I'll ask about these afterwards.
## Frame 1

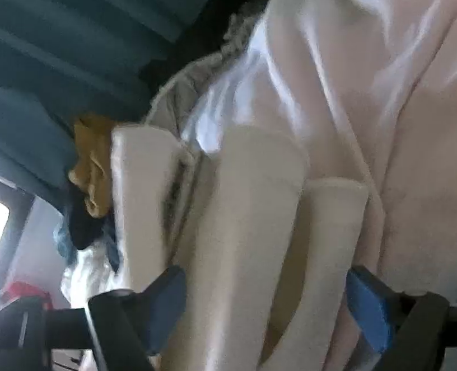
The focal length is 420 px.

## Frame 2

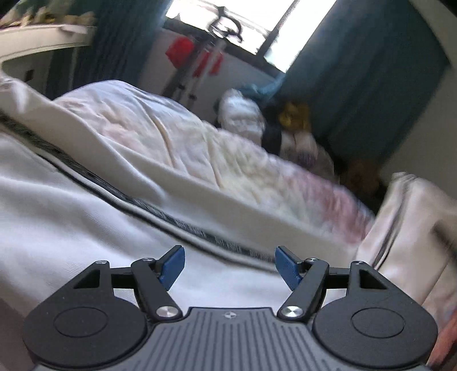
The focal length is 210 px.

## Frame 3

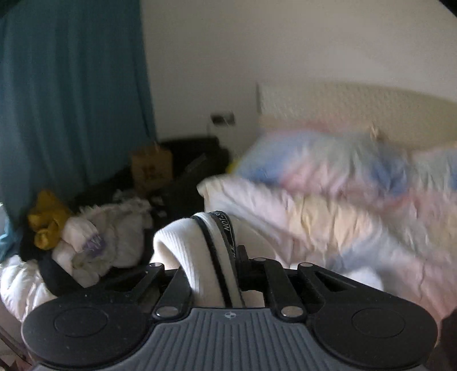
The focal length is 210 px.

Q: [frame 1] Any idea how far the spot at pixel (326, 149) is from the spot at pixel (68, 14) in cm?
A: 139.9cm
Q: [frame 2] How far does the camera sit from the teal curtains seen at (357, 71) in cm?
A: 129.3cm
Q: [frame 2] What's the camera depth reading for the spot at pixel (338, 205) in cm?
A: 65.5cm
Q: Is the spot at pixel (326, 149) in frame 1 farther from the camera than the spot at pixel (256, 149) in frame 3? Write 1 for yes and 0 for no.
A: 0
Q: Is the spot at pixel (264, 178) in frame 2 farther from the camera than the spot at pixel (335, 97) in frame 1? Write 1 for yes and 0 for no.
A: 1
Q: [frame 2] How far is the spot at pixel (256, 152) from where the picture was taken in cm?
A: 60.5cm
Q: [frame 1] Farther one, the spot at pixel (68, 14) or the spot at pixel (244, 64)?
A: the spot at pixel (68, 14)
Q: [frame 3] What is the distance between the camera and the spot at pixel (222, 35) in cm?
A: 124.2cm
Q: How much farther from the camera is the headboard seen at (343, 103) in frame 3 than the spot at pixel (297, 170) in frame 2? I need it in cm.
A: 41.5cm
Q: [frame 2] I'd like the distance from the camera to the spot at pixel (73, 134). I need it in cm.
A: 20.5cm
